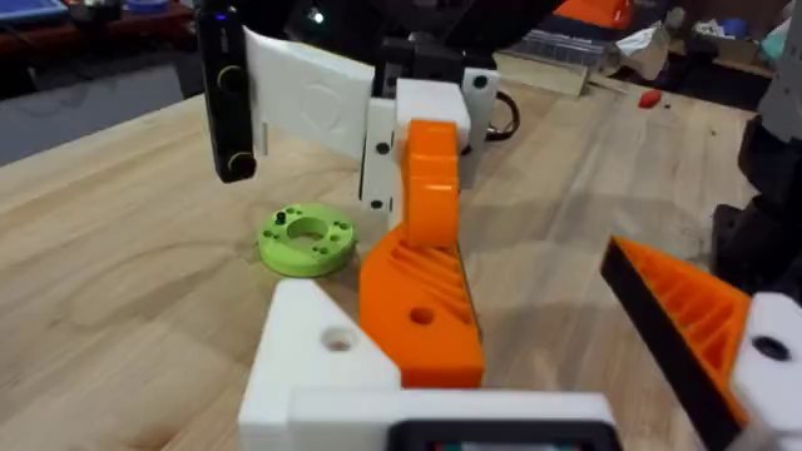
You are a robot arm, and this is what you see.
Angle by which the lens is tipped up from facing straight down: 53 degrees
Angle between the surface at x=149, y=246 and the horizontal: 0 degrees
